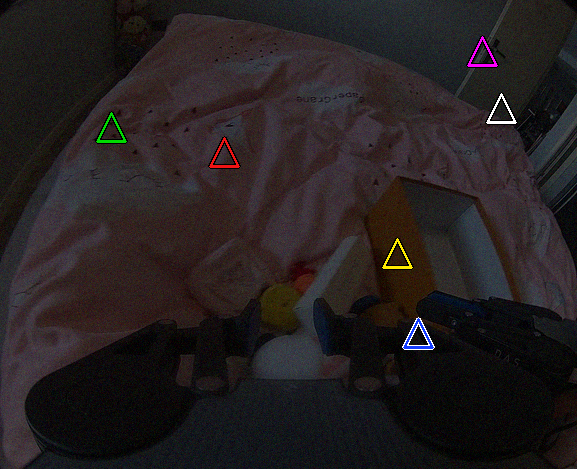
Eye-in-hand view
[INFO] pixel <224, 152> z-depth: 15.9 inches
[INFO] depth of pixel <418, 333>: 3.4 inches
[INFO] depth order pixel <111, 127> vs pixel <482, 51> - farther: Pixel <482, 51>
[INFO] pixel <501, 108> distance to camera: 56.4 inches
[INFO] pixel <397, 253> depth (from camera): 13.7 inches
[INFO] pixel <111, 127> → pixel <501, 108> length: 94.4 inches
